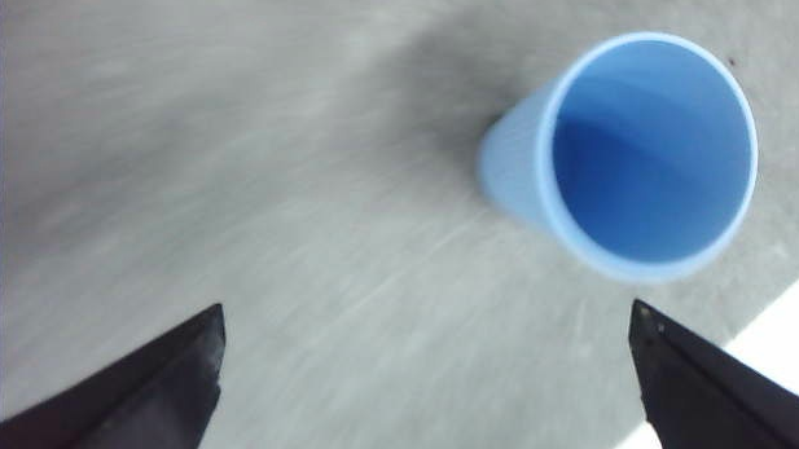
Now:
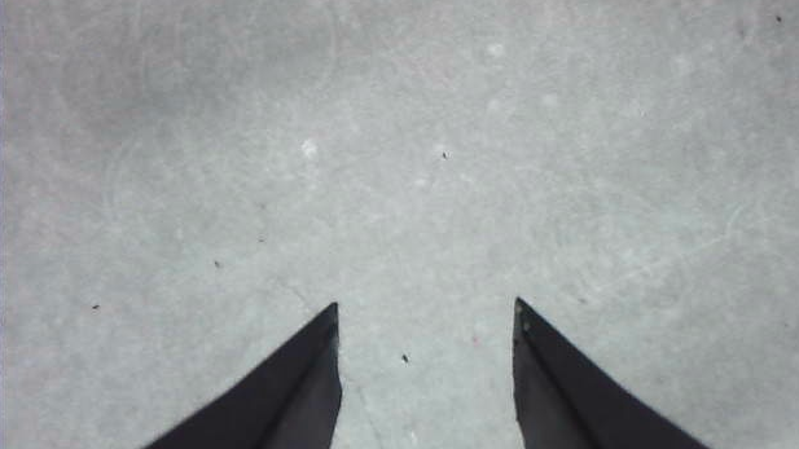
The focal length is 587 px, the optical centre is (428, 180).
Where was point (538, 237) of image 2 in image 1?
[225, 295]
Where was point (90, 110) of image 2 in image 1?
out of view
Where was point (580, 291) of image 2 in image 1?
[300, 348]
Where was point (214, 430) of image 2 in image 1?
on the gripper
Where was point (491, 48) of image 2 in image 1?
[96, 68]
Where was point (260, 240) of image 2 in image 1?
out of view
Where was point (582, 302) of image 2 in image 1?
[304, 360]
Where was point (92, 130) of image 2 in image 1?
out of view
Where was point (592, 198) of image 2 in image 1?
[286, 228]
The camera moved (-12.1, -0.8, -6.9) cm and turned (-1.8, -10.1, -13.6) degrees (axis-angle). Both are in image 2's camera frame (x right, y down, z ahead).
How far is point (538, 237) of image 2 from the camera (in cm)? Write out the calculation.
Same point in image 1: (225, 295)
Lens distortion: small
Without the rotation = (225, 295) rotated by (1.8, 10.1, 13.6) degrees = (317, 235)
Disparity in x = 317 - 538 = -221 px
Pixels from centre = 317 - 428 = -111 px
Depth = (focal length * move right - pixels from centre * move ahead) / disparity = (587 * (-12.1) - (-111) * (-6.9)) / (-221) = (-7102.7 - 765.9) / (-221) = -7868.6 / (-221) = 35.6 cm
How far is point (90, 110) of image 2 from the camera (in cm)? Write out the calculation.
Same point in image 1: out of view, so can't triangulate
Estimated depth: about 34.0 cm
